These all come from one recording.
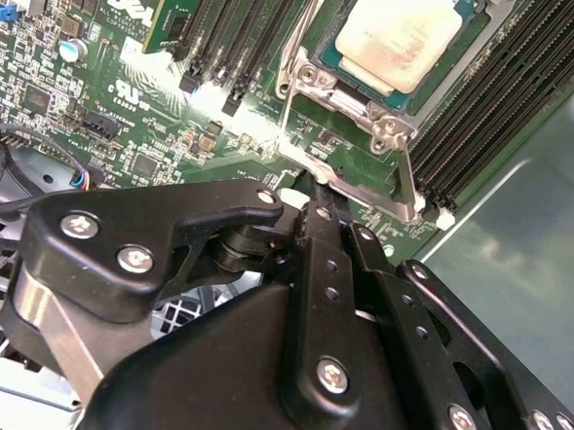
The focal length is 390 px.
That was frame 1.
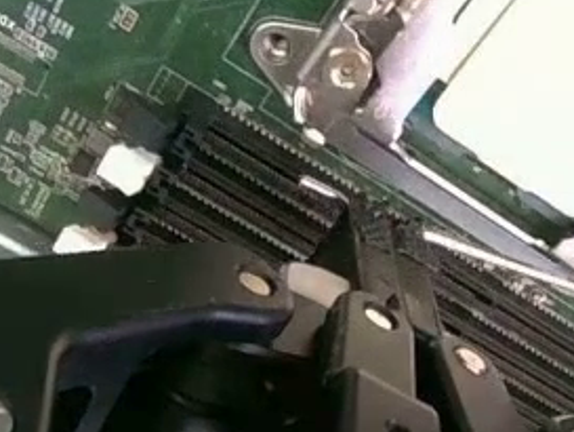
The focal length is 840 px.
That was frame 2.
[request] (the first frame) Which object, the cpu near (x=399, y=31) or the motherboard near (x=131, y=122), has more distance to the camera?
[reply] The motherboard.
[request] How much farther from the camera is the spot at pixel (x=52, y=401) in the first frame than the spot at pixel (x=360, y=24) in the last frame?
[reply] 4.2 cm.
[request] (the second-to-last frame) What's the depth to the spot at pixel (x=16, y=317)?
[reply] 7.4 cm.
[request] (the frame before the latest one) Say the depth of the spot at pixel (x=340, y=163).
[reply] 20.3 cm.
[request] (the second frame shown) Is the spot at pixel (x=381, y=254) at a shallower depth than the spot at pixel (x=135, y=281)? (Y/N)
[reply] N.
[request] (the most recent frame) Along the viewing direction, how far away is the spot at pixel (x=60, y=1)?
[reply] 15.7 cm.
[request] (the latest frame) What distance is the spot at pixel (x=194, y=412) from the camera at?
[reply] 10.5 cm.
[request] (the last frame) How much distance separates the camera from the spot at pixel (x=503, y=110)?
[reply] 15.0 cm.
